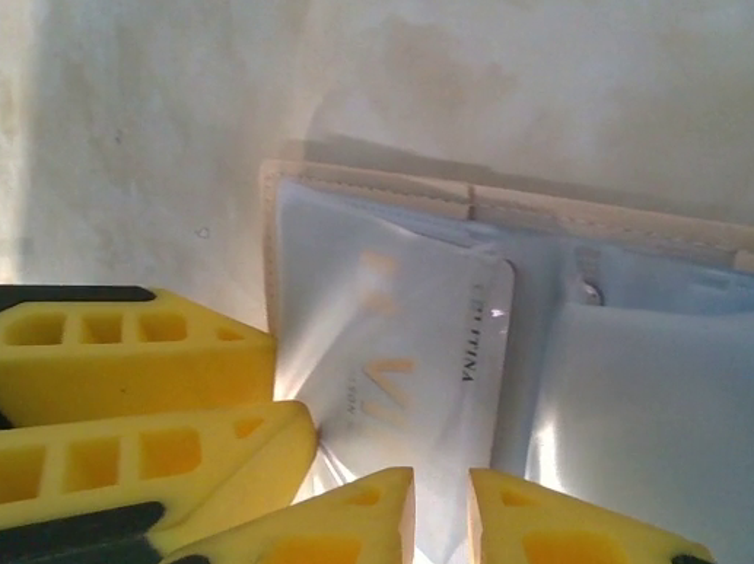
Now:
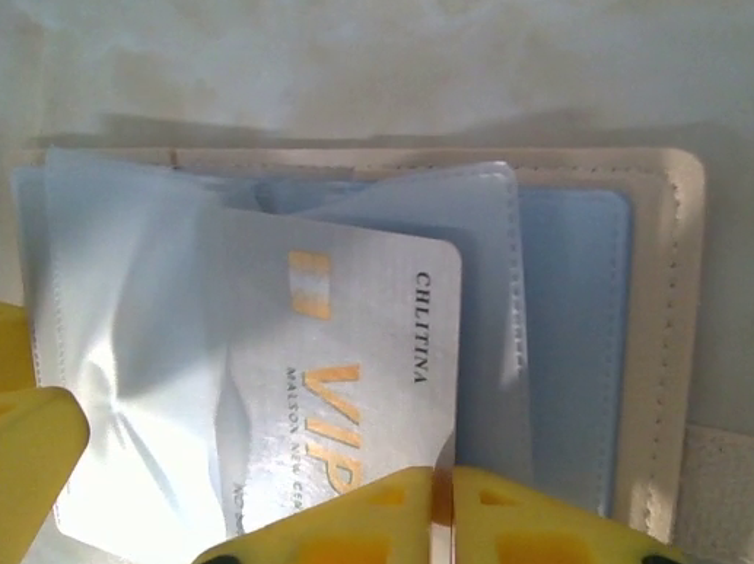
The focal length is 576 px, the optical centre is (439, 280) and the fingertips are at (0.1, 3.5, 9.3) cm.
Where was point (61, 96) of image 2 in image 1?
[322, 69]
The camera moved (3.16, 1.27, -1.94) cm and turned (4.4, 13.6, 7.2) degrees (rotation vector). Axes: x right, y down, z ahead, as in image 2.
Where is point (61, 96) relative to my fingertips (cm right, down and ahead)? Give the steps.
In image 1: (322, 69)
Lens distortion: small
With the camera's turn undone = (322, 69) rotated by (-4.4, -13.6, -7.2) degrees = (149, 128)
Disparity in x = 149 − 61 = 88 px
Pixels from centre = 149 − 439 = -290 px
Depth = (focal length × move right − pixels from centre × move ahead) ÷ disparity = (576 × 3.16 − (-290) × (-1.94)) ÷ 88 = (1820.16 − 562.6) ÷ 88 = 1257.56 ÷ 88 = 14.3 cm
Right of the camera = (x − centre x) × depth ÷ focal length = (61 − 439) × 14.3 ÷ 576 = -9.4 cm
Down from the camera = (y − centre y) × depth ÷ focal length = (96 − 280) × 14.3 ÷ 576 = -4.6 cm
Offset = (right, down, depth) − fingertips = (-9.4, -4.6, 14.3) − (0.1, 3.5, 9.3) = (-9.5, -8.1, 5.0) cm
Between the fingers? no
